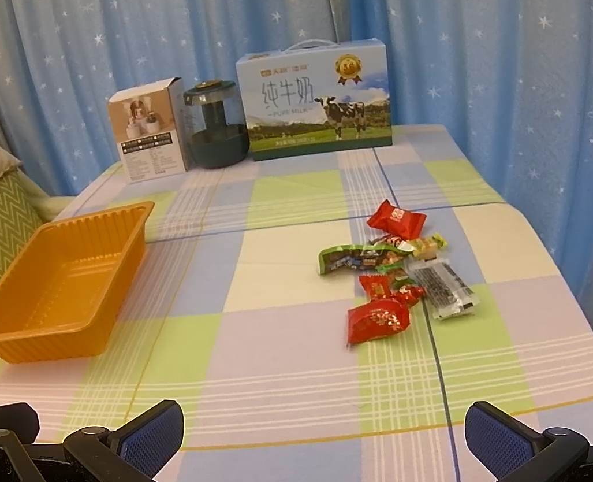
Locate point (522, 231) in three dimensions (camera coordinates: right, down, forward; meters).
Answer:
(0.302, -0.020, 0.527)

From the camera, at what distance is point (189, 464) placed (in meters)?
0.316

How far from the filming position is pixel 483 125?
0.921m

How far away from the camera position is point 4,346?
1.358 ft

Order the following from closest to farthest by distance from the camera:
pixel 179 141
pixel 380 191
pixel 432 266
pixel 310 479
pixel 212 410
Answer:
pixel 310 479 < pixel 212 410 < pixel 432 266 < pixel 380 191 < pixel 179 141

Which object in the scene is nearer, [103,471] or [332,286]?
[103,471]

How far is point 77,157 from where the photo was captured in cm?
142.6

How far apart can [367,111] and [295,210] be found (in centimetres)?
28.0

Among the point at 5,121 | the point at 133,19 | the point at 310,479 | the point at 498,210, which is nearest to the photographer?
the point at 310,479

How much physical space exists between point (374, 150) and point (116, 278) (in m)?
0.534

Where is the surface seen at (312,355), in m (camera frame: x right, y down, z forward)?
(0.014, 0.109, 0.403)

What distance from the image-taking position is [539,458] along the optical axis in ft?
0.221

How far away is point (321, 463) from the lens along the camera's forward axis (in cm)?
30.2

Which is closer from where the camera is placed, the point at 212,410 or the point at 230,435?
the point at 230,435

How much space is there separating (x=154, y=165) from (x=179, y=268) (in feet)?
1.229

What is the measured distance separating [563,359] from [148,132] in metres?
0.800

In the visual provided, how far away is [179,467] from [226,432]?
0.169 feet

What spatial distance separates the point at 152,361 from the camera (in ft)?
1.401

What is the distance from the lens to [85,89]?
1.284m

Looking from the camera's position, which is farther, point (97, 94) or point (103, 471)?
point (97, 94)

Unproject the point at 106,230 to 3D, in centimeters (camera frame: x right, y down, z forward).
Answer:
(-28.9, -2.2, 61.6)

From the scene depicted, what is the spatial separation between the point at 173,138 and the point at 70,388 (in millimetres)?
559

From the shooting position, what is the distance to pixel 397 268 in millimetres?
476
